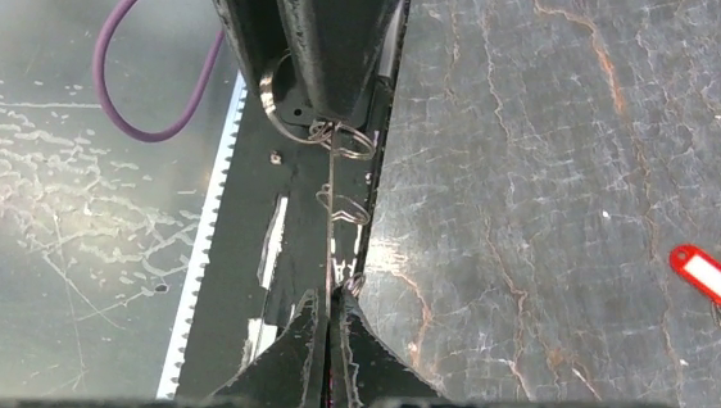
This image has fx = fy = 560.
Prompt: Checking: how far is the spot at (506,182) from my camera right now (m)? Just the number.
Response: 0.406

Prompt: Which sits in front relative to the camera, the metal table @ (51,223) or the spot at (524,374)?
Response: spot at (524,374)

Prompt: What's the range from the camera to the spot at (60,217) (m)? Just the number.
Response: 0.445

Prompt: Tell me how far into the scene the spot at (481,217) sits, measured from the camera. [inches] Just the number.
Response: 15.7

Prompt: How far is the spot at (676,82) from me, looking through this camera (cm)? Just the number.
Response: 41.3

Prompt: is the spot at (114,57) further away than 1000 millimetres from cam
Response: no

